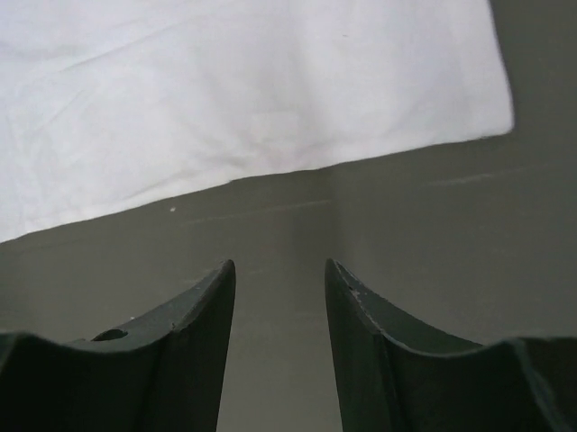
Of the surface at (106, 353) and the surface at (211, 125), which one is farther from the camera?
1. the surface at (211, 125) 2. the surface at (106, 353)
1
How far does the camera sit from the surface at (553, 66)?
1. 3.9 centimeters 2. 8.4 centimeters 3. 17.9 centimeters
3
Depth reading at the surface at (278, 322)?
1. 15.7 centimeters 2. 22.8 centimeters
2
Looking at this photo, what's the depth of the surface at (132, 230)?
1. 14.3 centimeters 2. 8.2 centimeters 3. 24.8 centimeters 4. 4.7 centimeters
3
Tell me how far it is between the surface at (132, 230) and the surface at (278, 322).
1. 24.7 centimeters 2. 12.1 centimeters 3. 5.9 centimeters
2
Checking: how far is the surface at (211, 125) from the surface at (106, 353)?
1. 41.8 centimeters 2. 20.1 centimeters 3. 9.7 centimeters
2
i need the depth for the surface at (402, 177)
1. 20.2 centimeters 2. 28.5 centimeters
1
depth from camera for the surface at (534, 204)
1. 18.7 centimeters 2. 9.3 centimeters 3. 4.6 centimeters
1
